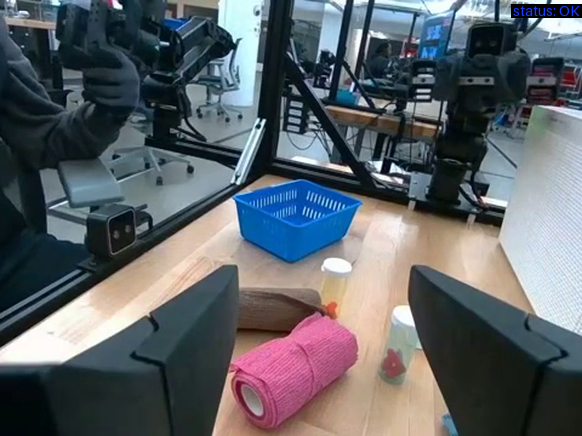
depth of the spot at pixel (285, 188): 59.5 centimeters
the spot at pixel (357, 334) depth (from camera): 37.5 centimeters
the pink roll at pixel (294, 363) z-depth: 26.1 centimeters
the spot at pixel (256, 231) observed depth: 51.0 centimeters
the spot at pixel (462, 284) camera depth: 8.9 centimeters
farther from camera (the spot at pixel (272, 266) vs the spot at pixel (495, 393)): The spot at pixel (272, 266)
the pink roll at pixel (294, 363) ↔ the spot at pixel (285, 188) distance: 36.3 centimeters
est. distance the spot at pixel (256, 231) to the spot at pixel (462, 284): 42.9 centimeters
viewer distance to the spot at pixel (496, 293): 48.0 centimeters
